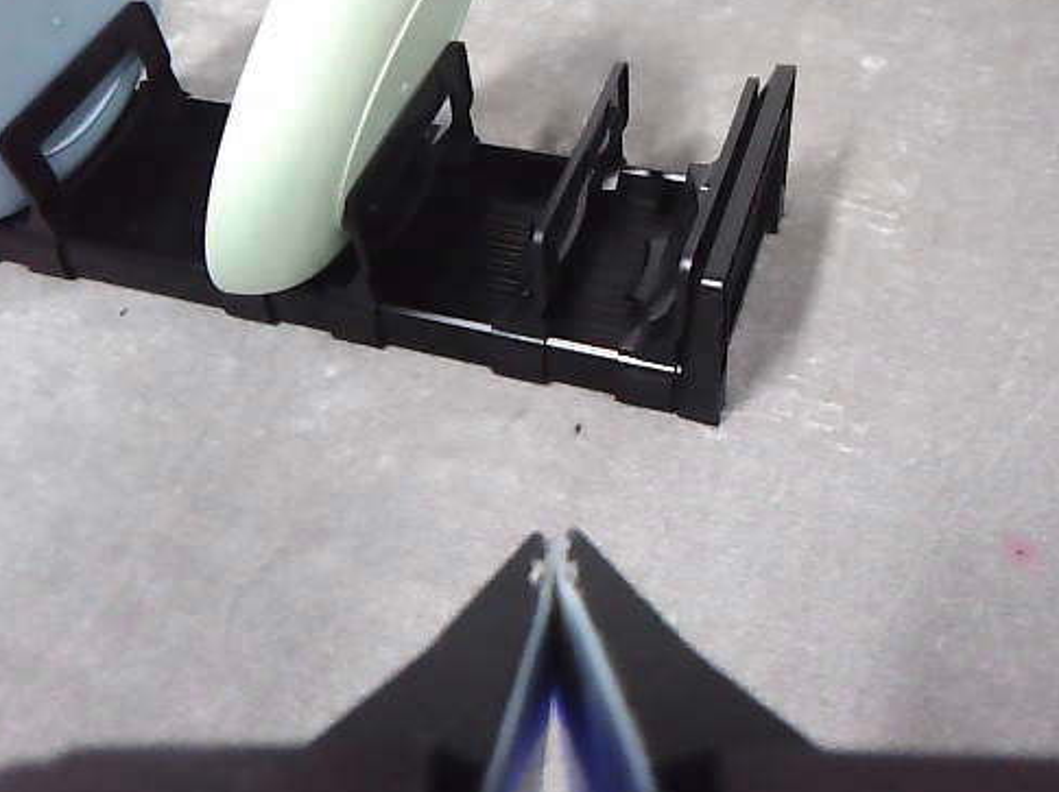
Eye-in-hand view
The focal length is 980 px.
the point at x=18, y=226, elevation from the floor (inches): 1
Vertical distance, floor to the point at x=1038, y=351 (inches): 0
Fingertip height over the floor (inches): 8
